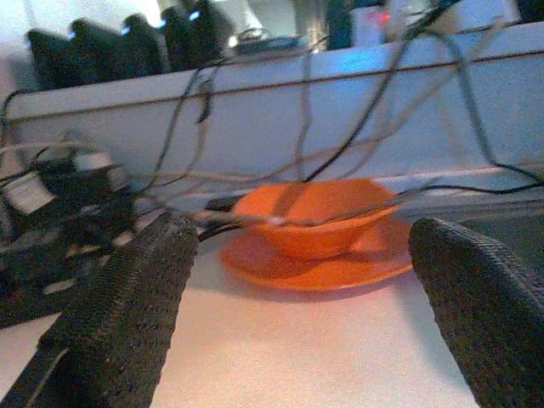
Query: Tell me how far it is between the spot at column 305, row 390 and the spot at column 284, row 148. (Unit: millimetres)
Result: 393
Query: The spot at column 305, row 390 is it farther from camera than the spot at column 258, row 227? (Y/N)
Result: N
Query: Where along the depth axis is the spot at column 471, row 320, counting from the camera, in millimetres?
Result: 72
